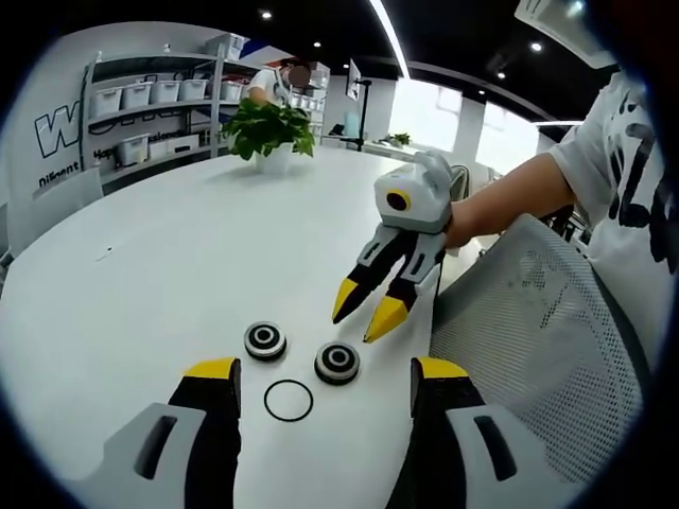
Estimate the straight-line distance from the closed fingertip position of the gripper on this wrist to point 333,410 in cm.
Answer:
9.5

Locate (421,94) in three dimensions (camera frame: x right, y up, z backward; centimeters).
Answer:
(208.6, 393.3, -406.0)

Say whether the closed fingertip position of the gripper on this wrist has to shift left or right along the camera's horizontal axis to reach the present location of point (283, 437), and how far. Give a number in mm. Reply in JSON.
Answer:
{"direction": "left", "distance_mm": 46}

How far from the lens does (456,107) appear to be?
12.725 ft

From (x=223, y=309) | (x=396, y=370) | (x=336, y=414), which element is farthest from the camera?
(x=223, y=309)

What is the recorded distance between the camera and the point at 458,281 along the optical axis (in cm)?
29.2

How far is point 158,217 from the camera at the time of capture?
424 mm

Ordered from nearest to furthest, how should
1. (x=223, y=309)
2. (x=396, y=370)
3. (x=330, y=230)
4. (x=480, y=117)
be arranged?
(x=396, y=370) < (x=223, y=309) < (x=330, y=230) < (x=480, y=117)

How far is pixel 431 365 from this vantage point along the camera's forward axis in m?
0.09

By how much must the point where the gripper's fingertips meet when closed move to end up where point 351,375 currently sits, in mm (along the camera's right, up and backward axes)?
(12, -53, -75)

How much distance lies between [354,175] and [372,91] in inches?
207.89

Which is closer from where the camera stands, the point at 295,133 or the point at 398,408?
the point at 398,408

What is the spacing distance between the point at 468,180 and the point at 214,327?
1.04 meters

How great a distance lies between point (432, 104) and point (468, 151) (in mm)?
1425

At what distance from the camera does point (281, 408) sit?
16.2 cm

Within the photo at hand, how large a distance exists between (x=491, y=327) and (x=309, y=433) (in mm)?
223

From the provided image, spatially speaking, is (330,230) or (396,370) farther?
(330,230)

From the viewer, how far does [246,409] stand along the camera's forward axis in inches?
6.06

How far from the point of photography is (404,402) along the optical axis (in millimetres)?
179

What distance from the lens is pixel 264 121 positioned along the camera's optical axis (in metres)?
0.64

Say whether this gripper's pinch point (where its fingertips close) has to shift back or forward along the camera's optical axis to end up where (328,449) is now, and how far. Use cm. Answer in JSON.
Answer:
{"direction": "forward", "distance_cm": 2.0}

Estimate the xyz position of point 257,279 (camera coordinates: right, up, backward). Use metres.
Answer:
(-0.110, -0.030, -0.302)

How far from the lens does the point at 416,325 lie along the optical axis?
26.7 centimetres

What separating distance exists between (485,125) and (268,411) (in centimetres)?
611.3

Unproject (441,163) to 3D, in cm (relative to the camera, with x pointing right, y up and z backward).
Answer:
(10.5, 9.2, -18.9)

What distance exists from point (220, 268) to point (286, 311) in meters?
0.13

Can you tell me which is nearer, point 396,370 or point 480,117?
point 396,370
